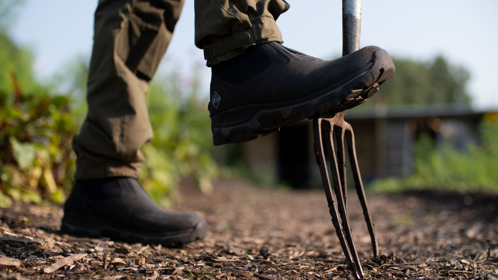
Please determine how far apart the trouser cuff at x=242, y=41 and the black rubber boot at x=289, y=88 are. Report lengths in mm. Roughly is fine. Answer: About 127 mm, straight-line.
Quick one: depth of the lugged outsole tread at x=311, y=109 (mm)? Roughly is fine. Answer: Approximately 647 mm.
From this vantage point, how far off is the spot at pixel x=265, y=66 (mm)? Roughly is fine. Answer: 735 mm, roughly.
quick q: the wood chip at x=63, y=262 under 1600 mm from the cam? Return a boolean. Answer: true
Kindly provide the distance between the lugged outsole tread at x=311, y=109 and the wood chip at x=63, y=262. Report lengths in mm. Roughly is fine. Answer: Best guess: 443 mm.
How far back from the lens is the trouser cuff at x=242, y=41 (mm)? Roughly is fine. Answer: Roughly 735 mm from the viewpoint.
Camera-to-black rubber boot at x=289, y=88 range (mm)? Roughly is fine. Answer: Depth: 682 mm.
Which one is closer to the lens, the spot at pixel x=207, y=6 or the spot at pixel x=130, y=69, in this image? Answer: The spot at pixel x=207, y=6 is closest.
